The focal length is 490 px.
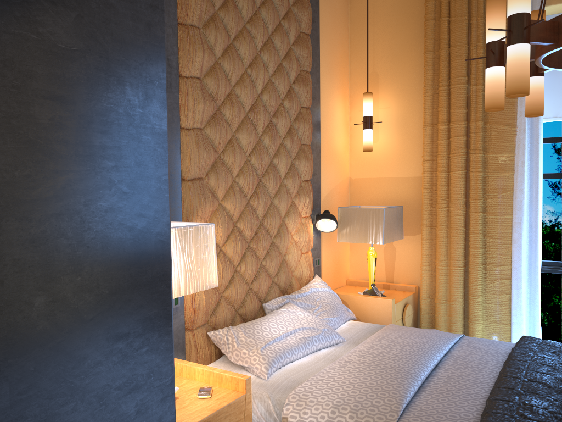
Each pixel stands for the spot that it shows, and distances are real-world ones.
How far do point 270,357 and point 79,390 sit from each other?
1941mm

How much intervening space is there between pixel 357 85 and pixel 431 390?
3.14 m

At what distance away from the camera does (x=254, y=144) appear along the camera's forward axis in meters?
3.33

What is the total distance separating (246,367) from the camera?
2819 millimetres

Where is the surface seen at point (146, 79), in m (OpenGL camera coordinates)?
(-0.28, 0.30, -1.02)

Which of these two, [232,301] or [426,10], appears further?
[426,10]

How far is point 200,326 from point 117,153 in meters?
2.11

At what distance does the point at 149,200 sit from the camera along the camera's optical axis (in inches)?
40.7

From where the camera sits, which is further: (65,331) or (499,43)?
(499,43)

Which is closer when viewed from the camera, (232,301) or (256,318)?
(232,301)

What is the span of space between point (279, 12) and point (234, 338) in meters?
2.34

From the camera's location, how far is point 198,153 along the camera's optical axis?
283cm

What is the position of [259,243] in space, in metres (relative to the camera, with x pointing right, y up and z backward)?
(-0.15, -0.15, -3.38)

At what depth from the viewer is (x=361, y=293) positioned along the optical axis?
4.25 metres

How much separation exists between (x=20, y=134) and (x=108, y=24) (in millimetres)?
291

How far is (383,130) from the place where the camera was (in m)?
4.61

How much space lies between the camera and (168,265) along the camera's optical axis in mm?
1087

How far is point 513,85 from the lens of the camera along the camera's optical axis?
195cm

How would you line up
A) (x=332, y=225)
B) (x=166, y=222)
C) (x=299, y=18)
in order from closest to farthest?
(x=166, y=222), (x=299, y=18), (x=332, y=225)

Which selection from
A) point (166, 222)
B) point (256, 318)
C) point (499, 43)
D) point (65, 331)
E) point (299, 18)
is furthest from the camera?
point (299, 18)

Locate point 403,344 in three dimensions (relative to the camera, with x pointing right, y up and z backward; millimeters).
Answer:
(759, -760, -3011)

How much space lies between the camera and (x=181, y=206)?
279cm

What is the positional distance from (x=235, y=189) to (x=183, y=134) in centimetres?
54
